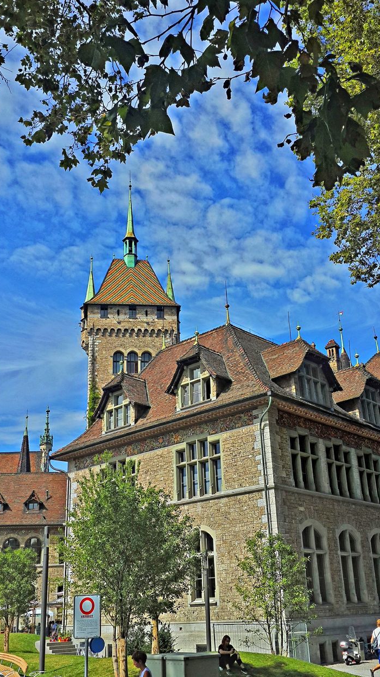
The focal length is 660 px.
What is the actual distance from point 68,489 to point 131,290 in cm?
3985

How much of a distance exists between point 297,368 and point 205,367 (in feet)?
12.1

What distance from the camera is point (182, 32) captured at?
19.2 feet

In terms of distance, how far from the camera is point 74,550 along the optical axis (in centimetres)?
1855

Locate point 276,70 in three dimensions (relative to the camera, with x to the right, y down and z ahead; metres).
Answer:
(0.70, -2.15, 5.31)

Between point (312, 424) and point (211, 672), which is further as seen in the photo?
point (312, 424)

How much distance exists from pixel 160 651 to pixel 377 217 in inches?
584

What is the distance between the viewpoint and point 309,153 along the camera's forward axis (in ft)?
21.2

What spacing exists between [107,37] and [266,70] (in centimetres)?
139

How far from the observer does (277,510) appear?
889 inches

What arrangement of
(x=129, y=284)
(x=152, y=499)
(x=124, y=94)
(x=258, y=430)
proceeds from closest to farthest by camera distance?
(x=124, y=94), (x=152, y=499), (x=258, y=430), (x=129, y=284)

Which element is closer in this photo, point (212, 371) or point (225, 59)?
point (225, 59)

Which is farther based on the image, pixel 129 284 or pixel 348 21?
pixel 129 284

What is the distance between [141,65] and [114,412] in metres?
25.7

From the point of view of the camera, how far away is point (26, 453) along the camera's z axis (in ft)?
245

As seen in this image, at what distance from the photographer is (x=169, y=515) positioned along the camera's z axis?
20.4 m

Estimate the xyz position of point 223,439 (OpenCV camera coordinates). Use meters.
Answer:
(1.29, 3.82, 25.10)

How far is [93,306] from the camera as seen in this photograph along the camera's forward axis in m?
67.3

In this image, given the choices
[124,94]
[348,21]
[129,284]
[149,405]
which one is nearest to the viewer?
[124,94]

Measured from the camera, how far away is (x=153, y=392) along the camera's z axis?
30.8 meters

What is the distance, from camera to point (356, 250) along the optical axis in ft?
55.8

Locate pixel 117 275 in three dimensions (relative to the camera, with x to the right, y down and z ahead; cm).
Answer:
(-799, -693, 7266)

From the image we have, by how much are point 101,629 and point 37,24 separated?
2436 cm
